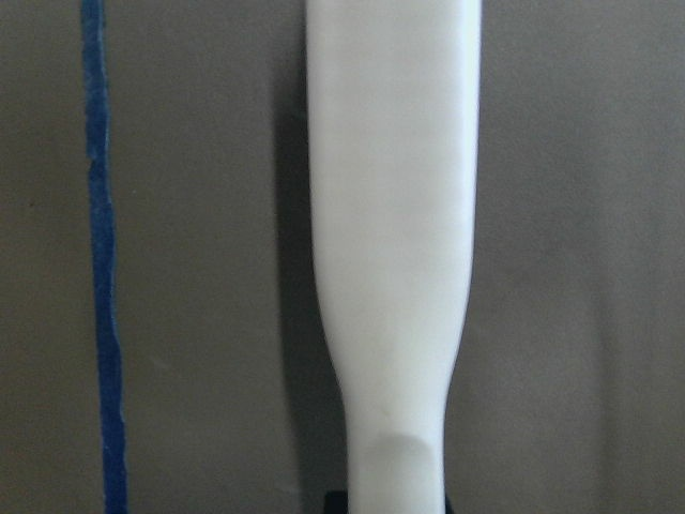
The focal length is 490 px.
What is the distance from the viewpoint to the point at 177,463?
201 mm

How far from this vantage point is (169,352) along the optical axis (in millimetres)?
197

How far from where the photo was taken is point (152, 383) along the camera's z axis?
19.9cm

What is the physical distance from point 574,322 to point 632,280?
0.03 meters

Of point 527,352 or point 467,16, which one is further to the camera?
point 527,352

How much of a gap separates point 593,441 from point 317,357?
11.1 centimetres

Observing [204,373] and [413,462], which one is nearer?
[413,462]

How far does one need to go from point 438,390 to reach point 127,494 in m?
0.15

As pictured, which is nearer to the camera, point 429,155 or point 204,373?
point 429,155

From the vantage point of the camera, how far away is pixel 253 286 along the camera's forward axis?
0.19 meters

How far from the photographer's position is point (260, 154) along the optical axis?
188 mm

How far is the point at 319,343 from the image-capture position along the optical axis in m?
0.19

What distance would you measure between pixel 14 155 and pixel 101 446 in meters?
0.12

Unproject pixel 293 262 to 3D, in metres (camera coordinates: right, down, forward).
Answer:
(-0.019, 0.003, 0.191)

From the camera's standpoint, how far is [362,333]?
12.1 centimetres

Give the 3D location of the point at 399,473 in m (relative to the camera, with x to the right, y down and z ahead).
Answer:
(0.014, 0.053, 0.120)

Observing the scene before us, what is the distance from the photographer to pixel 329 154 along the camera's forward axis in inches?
4.82

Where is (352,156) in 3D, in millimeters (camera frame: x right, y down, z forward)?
(2, -24, 119)

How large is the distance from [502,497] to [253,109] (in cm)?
17.8

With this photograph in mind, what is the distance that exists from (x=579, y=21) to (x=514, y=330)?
114 millimetres

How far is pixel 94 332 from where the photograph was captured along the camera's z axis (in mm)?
198
